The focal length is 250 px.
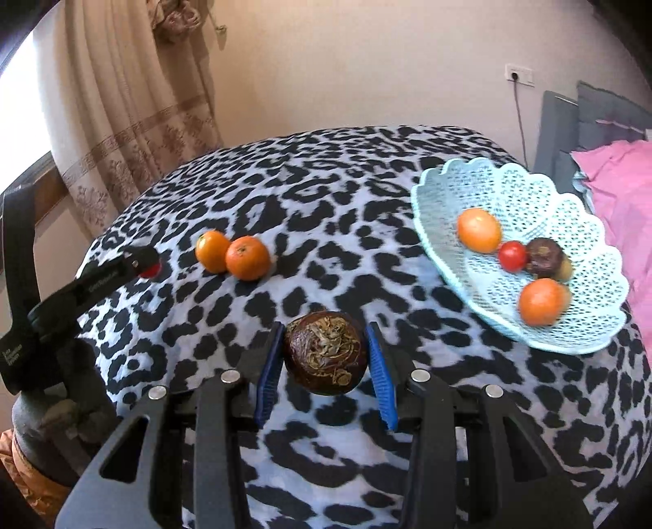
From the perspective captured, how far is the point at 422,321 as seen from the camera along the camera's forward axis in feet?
0.549

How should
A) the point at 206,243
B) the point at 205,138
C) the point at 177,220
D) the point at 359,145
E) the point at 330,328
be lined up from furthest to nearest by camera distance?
the point at 205,138, the point at 359,145, the point at 177,220, the point at 206,243, the point at 330,328

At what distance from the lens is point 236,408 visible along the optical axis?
0.208 feet

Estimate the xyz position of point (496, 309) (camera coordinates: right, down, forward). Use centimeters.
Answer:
(13.5, 3.3, 15.9)

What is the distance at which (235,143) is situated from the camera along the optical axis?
1.148m

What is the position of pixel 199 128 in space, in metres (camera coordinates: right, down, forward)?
(-0.620, -0.698, 1.009)

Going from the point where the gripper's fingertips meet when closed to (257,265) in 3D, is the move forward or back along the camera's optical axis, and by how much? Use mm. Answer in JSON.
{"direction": "forward", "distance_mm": 77}

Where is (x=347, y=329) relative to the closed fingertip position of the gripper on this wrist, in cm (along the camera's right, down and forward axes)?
(1.0, -0.9, -2.2)

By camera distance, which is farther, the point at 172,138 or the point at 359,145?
the point at 172,138

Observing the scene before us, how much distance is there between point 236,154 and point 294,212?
0.282 metres

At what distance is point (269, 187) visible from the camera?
317 millimetres

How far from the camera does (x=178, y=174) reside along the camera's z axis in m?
0.448

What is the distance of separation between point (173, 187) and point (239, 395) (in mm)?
476

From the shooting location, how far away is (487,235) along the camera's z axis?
17.7cm

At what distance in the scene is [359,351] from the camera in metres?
0.103

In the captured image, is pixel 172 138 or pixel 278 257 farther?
pixel 172 138

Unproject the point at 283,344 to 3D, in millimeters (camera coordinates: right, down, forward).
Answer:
(-18, 34, 106)

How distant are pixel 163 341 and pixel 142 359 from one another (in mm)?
29

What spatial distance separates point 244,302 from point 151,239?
21.0cm

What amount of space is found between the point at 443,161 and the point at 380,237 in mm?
202

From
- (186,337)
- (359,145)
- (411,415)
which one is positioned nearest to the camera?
(411,415)

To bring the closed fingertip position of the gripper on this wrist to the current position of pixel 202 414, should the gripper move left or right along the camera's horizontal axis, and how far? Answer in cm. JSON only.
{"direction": "left", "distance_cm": 3.5}

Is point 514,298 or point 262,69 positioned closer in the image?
point 514,298

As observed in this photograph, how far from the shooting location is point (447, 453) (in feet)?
0.139

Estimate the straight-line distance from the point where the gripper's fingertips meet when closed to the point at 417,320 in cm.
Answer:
7.7

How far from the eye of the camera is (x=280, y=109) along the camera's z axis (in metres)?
1.005

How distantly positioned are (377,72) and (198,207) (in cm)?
99.9
